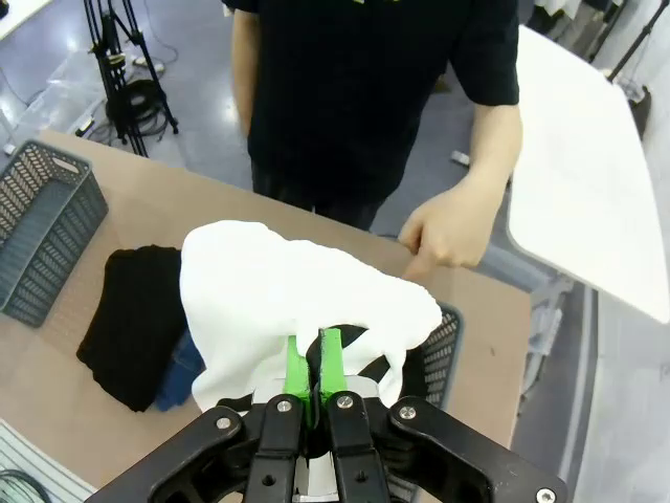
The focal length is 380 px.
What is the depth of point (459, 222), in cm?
43.2
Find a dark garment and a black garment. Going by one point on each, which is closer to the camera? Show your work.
Dark garment: at (357, 214), depth ≈ 87.2 cm
Black garment: at (138, 324), depth ≈ 46.9 cm
Comparison: 46.9 < 87.2
Answer: black garment
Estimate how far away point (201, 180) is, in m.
0.70
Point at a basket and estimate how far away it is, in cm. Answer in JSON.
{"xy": [52, 201], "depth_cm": 63.2}
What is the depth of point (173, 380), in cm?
49.2
